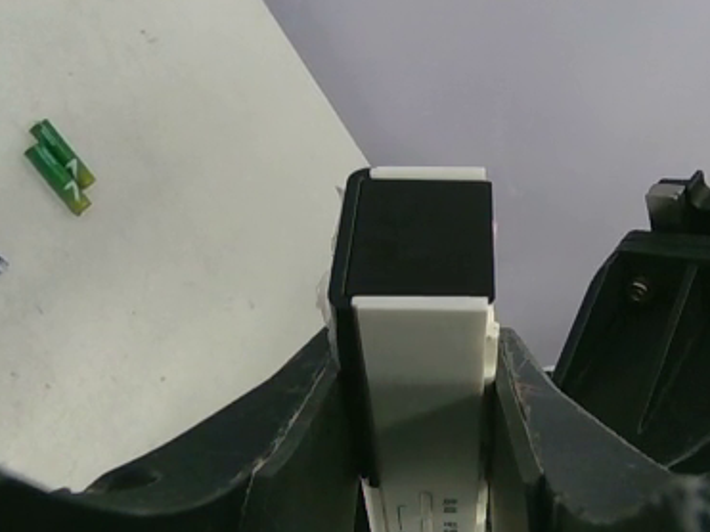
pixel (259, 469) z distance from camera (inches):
3.1
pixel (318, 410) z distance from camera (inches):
3.9
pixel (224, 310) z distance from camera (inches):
20.3
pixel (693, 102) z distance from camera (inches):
26.5
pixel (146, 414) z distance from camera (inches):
17.2
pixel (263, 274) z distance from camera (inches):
22.2
